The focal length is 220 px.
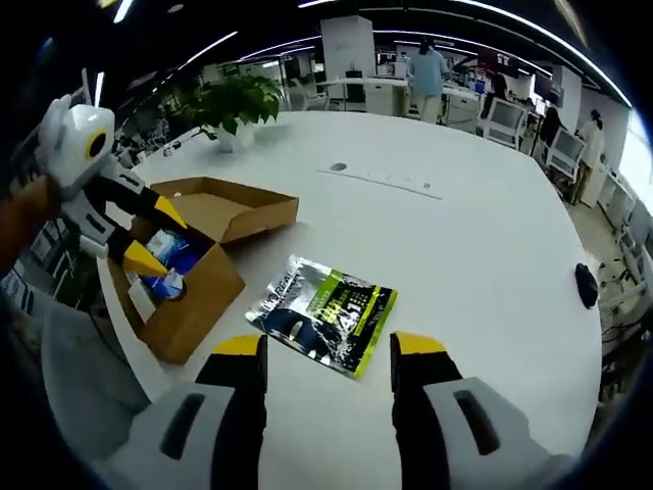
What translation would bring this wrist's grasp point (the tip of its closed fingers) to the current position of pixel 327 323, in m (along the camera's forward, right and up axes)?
(0.112, -0.012, -0.041)

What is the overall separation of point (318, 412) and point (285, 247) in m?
0.242

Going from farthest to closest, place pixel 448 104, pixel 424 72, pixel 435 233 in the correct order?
1. pixel 448 104
2. pixel 424 72
3. pixel 435 233

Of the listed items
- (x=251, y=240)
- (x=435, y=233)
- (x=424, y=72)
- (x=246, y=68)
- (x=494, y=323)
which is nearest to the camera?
(x=494, y=323)

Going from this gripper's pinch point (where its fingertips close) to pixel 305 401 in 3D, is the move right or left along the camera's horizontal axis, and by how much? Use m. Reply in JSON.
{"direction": "left", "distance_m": 0.034}

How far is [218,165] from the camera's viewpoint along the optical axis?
0.620m

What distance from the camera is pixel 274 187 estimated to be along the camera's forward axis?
46.7 centimetres

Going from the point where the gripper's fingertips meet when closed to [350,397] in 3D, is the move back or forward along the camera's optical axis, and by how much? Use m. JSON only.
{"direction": "forward", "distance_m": 0.052}

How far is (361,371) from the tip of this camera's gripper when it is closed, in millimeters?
110

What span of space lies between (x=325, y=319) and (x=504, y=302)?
0.837 feet

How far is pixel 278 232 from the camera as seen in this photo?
1.182ft

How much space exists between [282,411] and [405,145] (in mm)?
685

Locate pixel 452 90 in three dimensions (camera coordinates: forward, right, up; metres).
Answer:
(2.056, 1.736, 2.096)

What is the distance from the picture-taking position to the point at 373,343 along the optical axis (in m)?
0.216

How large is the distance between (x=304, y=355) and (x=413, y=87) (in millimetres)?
2808

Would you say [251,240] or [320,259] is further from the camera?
[251,240]

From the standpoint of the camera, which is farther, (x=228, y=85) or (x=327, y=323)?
(x=228, y=85)

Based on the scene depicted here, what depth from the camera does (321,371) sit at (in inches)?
8.03

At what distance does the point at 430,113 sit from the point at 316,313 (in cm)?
277.1

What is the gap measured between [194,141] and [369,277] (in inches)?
50.86

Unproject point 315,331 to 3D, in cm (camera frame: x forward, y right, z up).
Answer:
(23.4, -1.4, -10.4)

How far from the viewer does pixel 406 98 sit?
7.776 feet

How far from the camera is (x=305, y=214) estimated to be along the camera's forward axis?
0.385 meters

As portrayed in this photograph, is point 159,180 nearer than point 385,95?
Yes

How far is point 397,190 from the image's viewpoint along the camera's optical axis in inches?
16.27

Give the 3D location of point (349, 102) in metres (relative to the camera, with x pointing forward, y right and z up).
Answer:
(4.017, 0.484, 3.051)

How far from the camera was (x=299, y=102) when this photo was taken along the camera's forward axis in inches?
163.81
